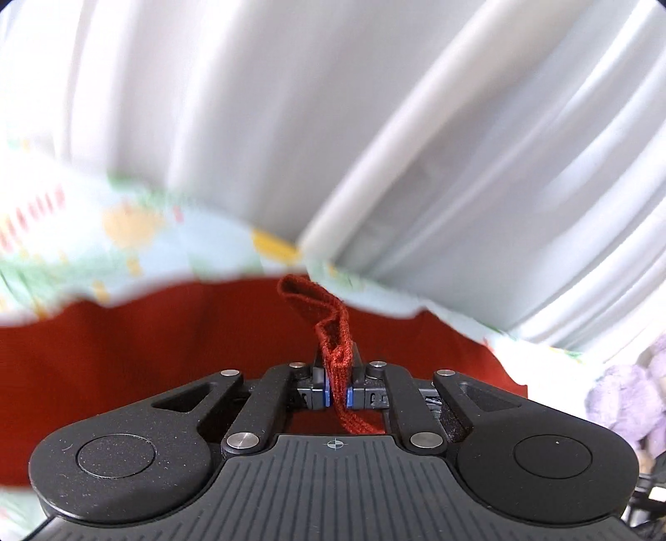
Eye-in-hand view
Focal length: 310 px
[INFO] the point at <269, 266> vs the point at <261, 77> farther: The point at <269, 266>.
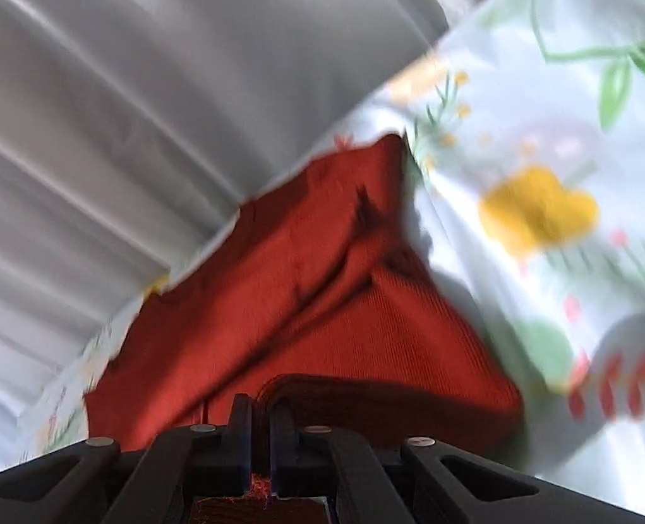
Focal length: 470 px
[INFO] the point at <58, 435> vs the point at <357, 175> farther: The point at <58, 435>.
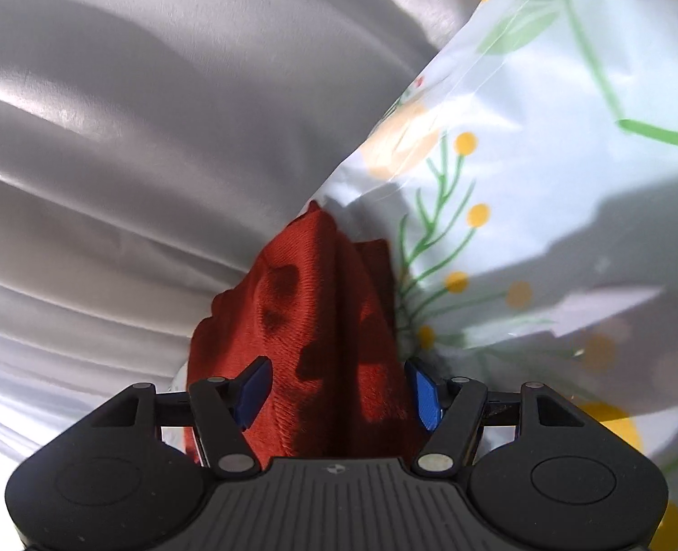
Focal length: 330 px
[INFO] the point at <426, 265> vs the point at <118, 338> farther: The point at <118, 338>.
